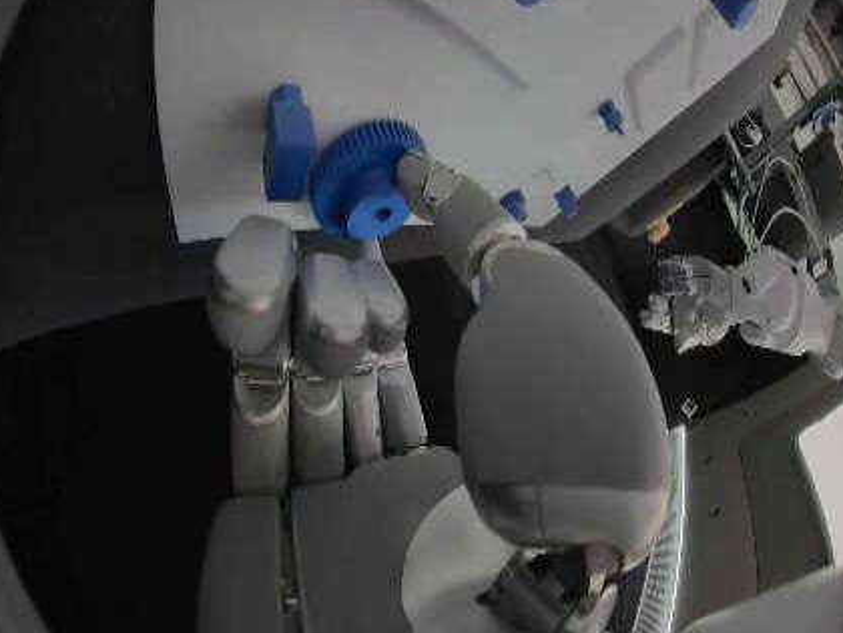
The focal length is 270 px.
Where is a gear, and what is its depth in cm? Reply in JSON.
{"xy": [370, 179], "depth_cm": 10.8}
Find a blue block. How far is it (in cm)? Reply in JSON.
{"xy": [290, 141], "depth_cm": 6.1}
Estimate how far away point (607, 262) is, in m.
2.16
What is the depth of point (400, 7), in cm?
6.5
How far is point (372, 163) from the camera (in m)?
0.11
